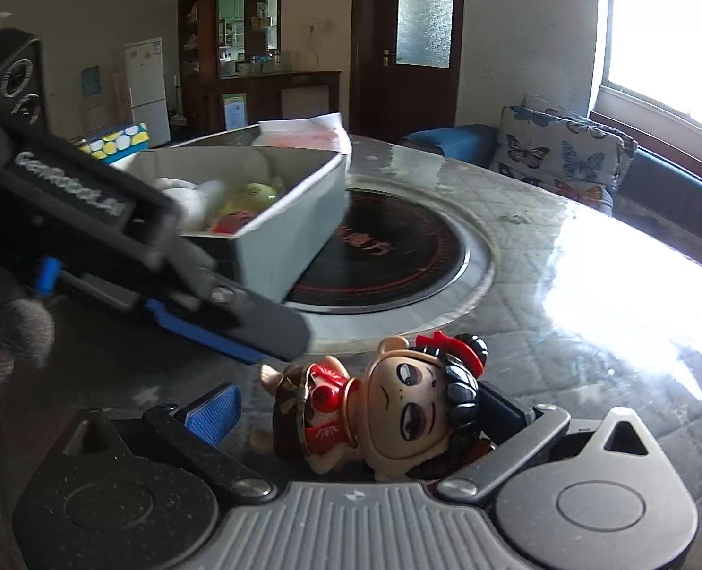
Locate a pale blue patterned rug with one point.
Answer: not visible
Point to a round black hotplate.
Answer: x=393, y=257
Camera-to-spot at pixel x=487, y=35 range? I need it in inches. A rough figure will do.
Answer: 58 in
